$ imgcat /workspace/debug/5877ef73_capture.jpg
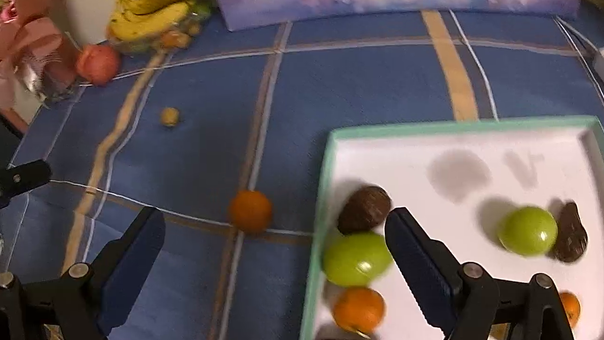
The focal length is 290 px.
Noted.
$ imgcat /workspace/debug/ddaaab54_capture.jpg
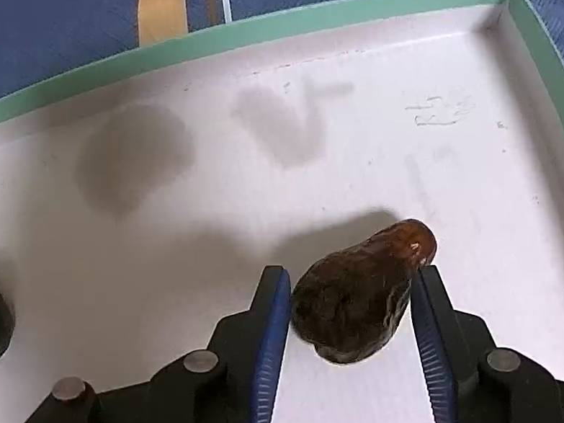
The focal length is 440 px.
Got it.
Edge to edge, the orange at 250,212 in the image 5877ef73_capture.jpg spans 3.6 cm.
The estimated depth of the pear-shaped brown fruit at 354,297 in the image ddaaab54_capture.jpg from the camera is 12.4 cm.
